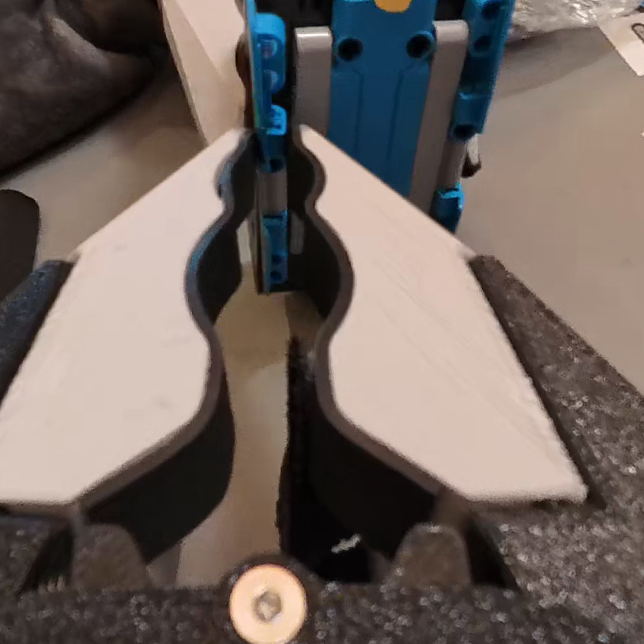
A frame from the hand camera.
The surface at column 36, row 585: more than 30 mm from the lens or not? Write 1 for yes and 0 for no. 1
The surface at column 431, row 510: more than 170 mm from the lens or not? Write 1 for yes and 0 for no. 0
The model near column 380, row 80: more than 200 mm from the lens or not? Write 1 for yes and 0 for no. 0
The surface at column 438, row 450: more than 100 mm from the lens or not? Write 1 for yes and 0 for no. 0
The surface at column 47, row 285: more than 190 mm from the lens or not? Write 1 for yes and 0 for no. 0
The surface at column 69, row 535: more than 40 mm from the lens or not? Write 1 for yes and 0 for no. 1
